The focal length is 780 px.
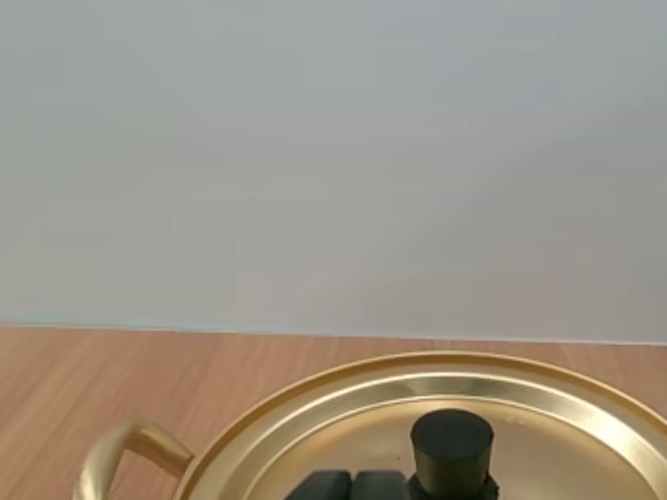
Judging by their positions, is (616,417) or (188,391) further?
(188,391)

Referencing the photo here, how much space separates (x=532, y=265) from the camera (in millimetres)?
416

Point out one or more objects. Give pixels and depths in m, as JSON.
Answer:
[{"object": "knob", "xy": [450, 459], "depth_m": 0.207}]

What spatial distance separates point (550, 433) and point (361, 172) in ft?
0.63

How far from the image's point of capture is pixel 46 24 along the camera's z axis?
1.304 feet

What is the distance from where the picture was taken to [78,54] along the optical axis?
15.82 inches

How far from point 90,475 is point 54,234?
0.857 feet

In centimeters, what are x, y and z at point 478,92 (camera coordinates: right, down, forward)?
(7.2, -7.7, 38.0)

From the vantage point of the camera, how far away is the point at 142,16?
389mm

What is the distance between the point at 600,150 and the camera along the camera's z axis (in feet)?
1.26

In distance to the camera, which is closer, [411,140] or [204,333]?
[411,140]

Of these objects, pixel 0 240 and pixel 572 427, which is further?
pixel 0 240

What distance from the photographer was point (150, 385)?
41.7 centimetres

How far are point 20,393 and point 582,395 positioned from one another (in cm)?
29.0

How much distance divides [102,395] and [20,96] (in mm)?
155

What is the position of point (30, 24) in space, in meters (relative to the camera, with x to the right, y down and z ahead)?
(-0.142, -0.106, 0.399)

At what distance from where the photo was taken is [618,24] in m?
0.36

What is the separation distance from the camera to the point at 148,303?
0.46 metres
